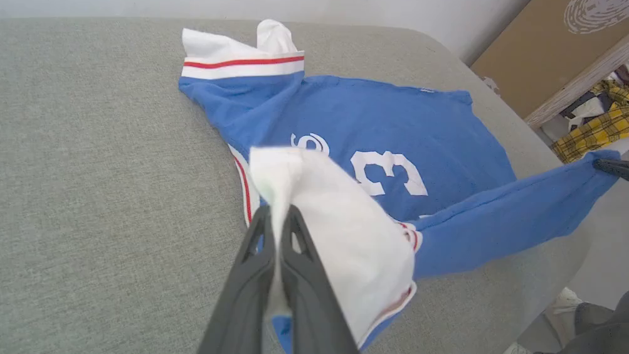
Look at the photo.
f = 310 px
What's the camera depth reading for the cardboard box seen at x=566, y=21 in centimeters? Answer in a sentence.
The cardboard box seen at x=566, y=21 sits 86.5 centimeters from the camera.
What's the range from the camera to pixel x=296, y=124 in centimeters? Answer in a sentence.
From the lens, pixel x=296, y=124 is about 30.9 centimeters away.
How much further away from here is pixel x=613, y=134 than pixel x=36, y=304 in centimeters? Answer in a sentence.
From the camera, pixel x=613, y=134 is more distant than pixel x=36, y=304 by 105.9 centimeters.
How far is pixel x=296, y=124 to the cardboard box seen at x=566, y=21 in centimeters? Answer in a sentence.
From pixel x=296, y=124 to the cardboard box seen at x=566, y=21 it is 97.7 centimeters.
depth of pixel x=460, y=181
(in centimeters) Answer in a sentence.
Looking through the camera, pixel x=460, y=181 is about 36.5 centimeters away.
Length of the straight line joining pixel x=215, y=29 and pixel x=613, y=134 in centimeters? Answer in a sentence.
Between pixel x=215, y=29 and pixel x=613, y=134, the distance is 150.8 centimeters.
